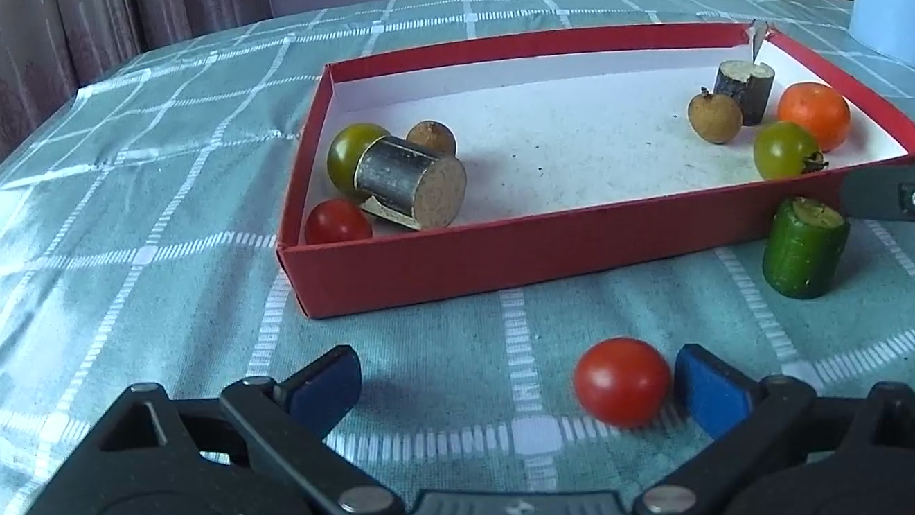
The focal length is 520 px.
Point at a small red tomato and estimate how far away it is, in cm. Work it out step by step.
Position in the image: (338, 221)
Edge pixels: (304, 224), (366, 216)
Apparent size = sqrt((366 - 304)^2 + (224 - 216)^2) = 63 px
Real size: about 2.4 cm
Depth = focal length * real size / apparent size = 520 * 2.4 / 63 = 19.8 cm
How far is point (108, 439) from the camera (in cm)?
6.4
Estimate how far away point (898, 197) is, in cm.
14.0
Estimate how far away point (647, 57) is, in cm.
33.8
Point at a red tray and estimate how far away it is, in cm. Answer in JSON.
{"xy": [465, 265], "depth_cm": 17.3}
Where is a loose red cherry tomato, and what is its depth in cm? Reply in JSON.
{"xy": [622, 380], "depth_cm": 13.1}
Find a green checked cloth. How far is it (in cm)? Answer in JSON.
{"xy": [153, 258], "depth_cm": 20.4}
